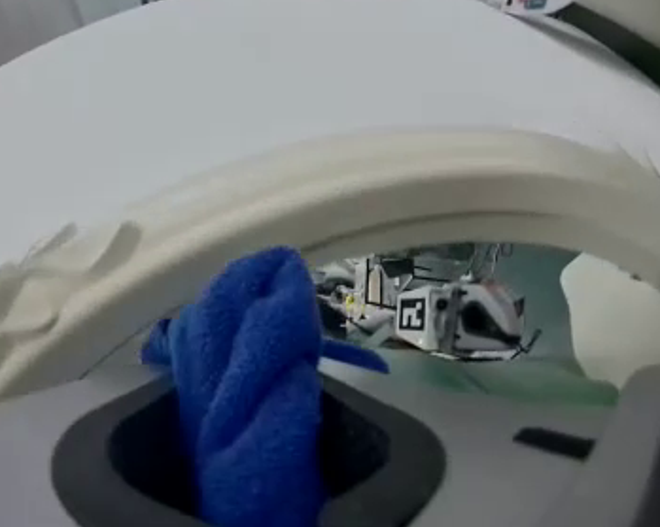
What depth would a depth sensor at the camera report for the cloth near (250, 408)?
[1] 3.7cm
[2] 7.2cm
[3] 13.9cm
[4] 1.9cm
2
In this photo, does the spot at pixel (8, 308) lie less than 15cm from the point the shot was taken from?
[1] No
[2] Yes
2
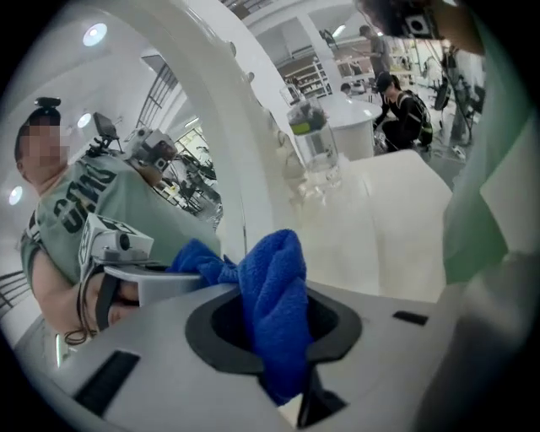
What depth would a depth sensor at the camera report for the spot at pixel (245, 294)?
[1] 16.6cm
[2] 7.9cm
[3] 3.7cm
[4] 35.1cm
2
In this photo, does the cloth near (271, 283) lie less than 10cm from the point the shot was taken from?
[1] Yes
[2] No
1
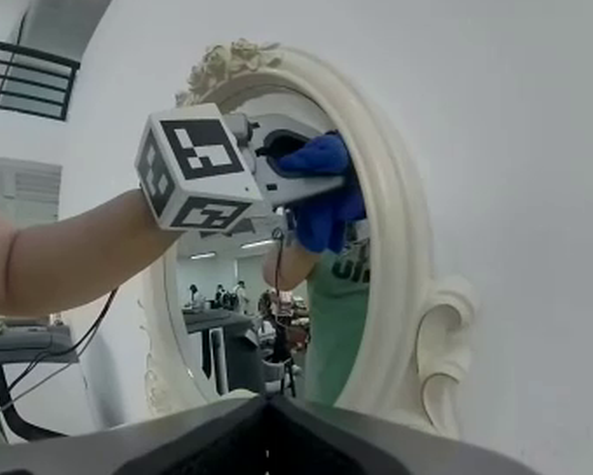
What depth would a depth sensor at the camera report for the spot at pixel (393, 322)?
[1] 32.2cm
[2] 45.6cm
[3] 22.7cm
3
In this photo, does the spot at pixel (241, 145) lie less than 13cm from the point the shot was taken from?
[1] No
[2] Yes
1
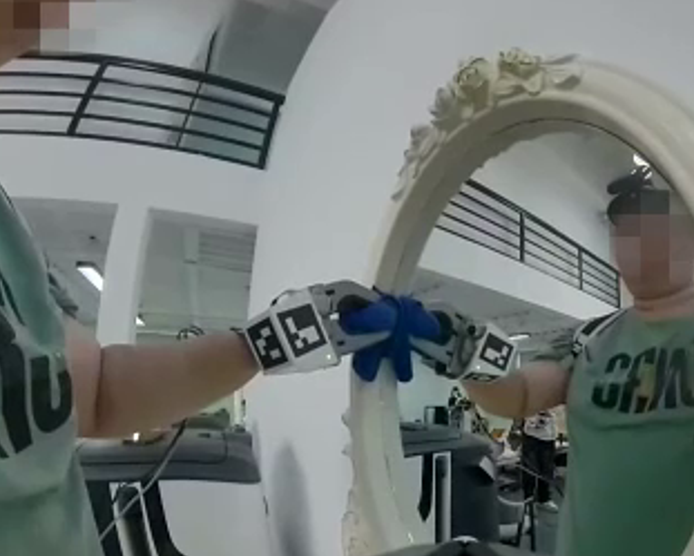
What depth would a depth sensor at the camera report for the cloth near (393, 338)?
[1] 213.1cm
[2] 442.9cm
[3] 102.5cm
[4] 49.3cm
4
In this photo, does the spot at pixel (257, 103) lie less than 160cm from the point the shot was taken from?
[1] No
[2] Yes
1
